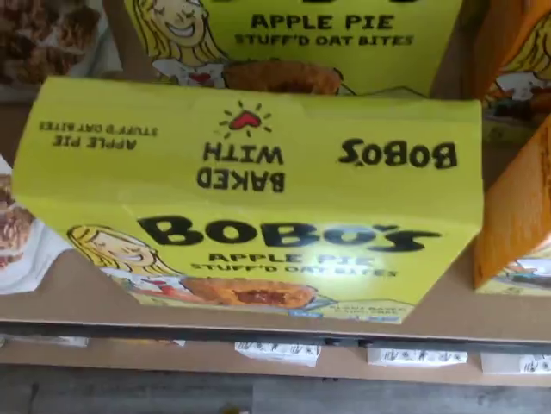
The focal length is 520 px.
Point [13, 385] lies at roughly 101.1 cm from the camera.
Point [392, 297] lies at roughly 24.9 cm from the camera.
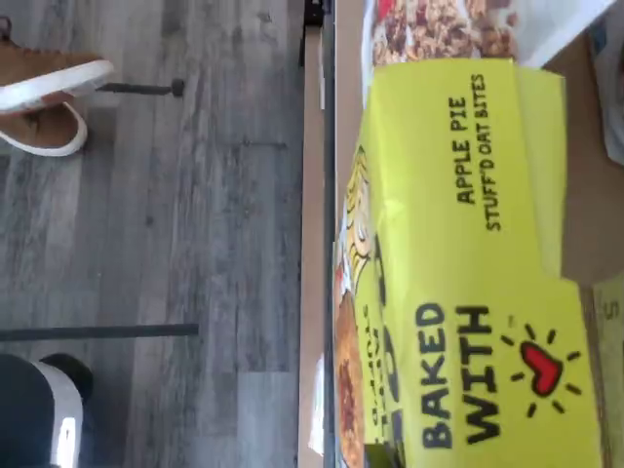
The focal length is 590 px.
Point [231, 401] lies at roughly 96.5 cm from the camera.
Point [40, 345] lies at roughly 97.3 cm from the camera.
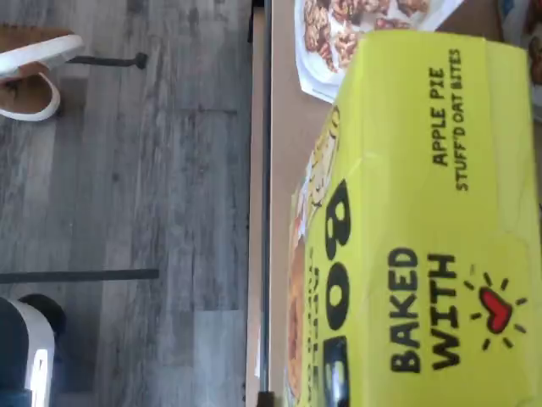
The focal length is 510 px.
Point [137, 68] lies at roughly 111.2 cm from the camera.
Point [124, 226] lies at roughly 100.8 cm from the camera.
